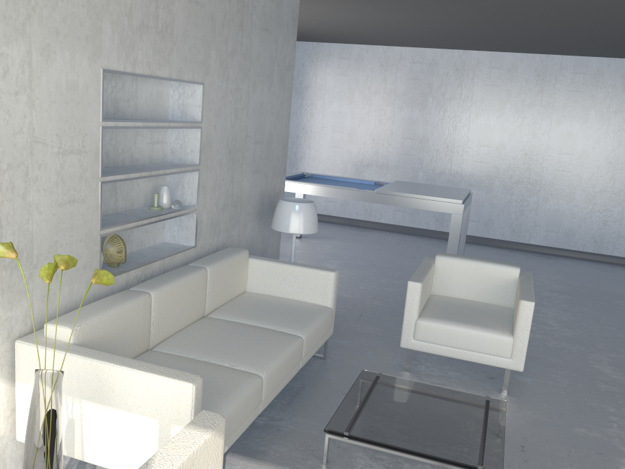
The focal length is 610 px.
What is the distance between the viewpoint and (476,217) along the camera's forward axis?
8.16 meters

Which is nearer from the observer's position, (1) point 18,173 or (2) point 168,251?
(1) point 18,173

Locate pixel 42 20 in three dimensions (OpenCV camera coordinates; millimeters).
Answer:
(-1034, -816, 2322)

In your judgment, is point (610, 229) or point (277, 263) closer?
point (277, 263)

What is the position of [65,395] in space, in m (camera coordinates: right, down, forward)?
(-0.96, 0.63, 2.34)

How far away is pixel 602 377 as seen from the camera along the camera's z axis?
407 cm

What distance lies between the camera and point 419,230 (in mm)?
8427

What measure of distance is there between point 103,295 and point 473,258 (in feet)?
8.23

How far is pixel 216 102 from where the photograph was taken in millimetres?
3751

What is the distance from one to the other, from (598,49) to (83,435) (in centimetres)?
657

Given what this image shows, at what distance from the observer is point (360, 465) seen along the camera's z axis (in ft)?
9.14

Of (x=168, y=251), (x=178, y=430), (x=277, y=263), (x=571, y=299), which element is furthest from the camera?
(x=571, y=299)

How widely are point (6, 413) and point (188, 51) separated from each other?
6.68 ft

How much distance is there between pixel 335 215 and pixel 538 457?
5.99m

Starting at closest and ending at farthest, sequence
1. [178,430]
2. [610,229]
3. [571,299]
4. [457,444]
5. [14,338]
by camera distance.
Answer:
[178,430] < [14,338] < [457,444] < [571,299] < [610,229]

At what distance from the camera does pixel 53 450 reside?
1991 millimetres

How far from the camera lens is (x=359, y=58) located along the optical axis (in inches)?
327

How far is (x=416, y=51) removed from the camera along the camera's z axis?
8056 mm

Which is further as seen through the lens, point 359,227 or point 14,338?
point 359,227

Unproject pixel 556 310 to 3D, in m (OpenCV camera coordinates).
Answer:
(2.21, 0.69, 5.52)

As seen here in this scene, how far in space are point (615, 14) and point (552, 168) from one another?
10.6 ft

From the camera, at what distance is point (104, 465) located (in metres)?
2.34

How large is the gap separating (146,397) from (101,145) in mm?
1188
